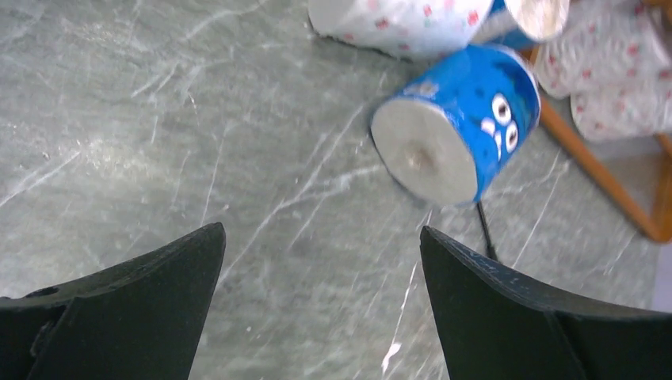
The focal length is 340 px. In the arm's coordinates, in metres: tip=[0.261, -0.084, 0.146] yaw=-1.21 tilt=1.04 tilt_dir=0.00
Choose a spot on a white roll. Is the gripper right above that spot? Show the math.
White roll: pixel (414, 29)
Where the gripper would land: (236, 220)
Gap right in the image ≈ 0.111 m
Gap up in the image ≈ 0.149 m
Image right, in the arm's axes = (cos(yaw), sin(yaw)) = (cos(-1.21), sin(-1.21)) = (0.353, -0.936)
Image up, in the arm's axes = (-sin(yaw), cos(yaw)) = (0.936, 0.353)
Move = gap right × image right + gap up × image up = 0.111 × (0.353, -0.936) + 0.149 × (0.936, 0.353) = (0.179, -0.051) m
Goal = tip + move = (0.261, -0.084) + (0.179, -0.051) = (0.440, -0.135) m
Distance to move = √(0.179² + (-0.051)²) = 0.186 m
Lined up (within 0.02 m)? 0.186 ≥ 0.02, so no
